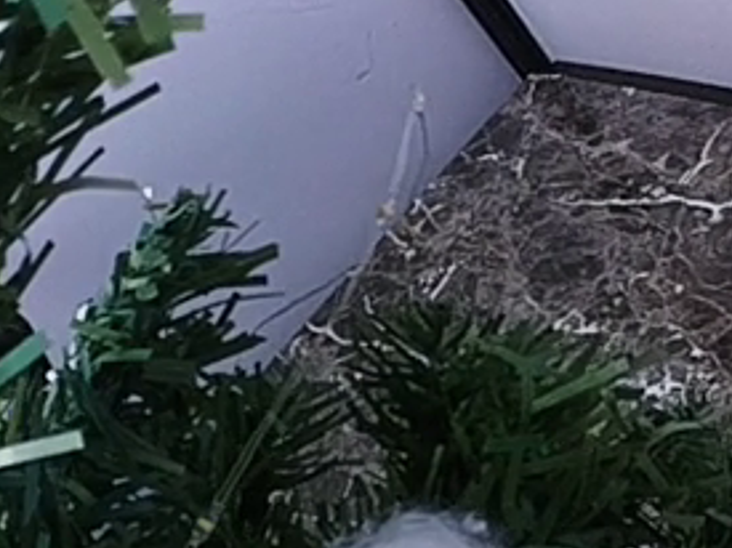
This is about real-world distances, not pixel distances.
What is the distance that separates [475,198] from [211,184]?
24.7 centimetres

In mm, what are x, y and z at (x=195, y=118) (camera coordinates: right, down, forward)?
(-158, -146, 833)

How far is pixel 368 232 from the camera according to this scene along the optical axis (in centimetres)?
94.5

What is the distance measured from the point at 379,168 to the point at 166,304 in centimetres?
81.2

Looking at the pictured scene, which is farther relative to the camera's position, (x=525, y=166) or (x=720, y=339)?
(x=525, y=166)

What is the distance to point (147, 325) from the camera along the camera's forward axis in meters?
0.130

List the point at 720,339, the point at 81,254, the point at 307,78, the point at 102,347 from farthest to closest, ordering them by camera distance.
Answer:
the point at 307,78 → the point at 81,254 → the point at 720,339 → the point at 102,347

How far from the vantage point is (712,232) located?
0.612m

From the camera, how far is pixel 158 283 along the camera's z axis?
129mm

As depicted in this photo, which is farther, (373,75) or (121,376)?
(373,75)

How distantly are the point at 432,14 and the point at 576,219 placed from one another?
31.3 cm

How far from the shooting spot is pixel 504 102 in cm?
98.1

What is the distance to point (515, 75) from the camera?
97.8cm

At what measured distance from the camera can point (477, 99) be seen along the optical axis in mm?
966

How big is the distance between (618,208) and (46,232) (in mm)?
493

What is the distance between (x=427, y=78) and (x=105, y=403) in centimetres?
84.5

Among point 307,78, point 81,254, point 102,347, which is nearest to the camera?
point 102,347

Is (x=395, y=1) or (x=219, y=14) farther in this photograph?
(x=395, y=1)

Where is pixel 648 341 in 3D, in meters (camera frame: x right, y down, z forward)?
(0.188, 0.043, 0.588)

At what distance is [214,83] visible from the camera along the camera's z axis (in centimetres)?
83.3

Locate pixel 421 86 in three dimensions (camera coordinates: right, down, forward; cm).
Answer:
(5.7, -19.4, 93.1)

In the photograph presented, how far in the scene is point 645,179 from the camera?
27.46 inches

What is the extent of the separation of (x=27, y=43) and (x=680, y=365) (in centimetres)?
54.0
